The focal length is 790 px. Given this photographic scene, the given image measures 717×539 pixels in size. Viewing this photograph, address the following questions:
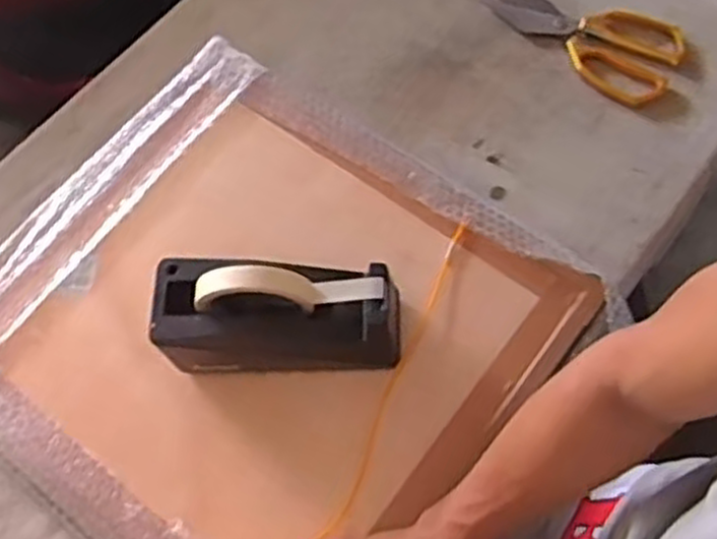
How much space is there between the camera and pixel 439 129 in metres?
0.83

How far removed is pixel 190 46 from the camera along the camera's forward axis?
915mm

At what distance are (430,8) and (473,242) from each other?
0.32 m

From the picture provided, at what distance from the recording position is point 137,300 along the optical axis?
77.3 cm

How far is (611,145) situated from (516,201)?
0.410 ft

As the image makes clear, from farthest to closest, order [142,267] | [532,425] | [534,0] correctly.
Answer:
1. [534,0]
2. [142,267]
3. [532,425]

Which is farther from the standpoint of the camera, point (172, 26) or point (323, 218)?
point (172, 26)

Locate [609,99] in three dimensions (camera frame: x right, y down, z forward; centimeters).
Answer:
(27.0, -18.3, 83.6)

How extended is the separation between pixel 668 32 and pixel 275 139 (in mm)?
447

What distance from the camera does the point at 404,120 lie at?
83.7cm

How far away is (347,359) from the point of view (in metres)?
0.69

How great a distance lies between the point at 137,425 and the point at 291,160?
11.81 inches

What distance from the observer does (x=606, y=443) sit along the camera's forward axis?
1.594 ft

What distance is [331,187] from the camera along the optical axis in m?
0.81

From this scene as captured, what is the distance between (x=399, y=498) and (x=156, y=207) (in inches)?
14.76

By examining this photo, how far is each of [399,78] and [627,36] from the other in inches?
10.05

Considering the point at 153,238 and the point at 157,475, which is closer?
the point at 157,475

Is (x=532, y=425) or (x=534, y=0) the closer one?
(x=532, y=425)

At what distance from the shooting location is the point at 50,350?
0.76m

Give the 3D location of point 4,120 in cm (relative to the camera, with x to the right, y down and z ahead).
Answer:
(-83.4, -35.1, 188.5)

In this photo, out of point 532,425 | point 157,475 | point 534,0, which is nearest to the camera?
point 532,425

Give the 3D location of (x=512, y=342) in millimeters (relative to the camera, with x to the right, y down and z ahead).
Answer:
(142, 67, 722)

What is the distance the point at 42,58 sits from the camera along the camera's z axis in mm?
1424
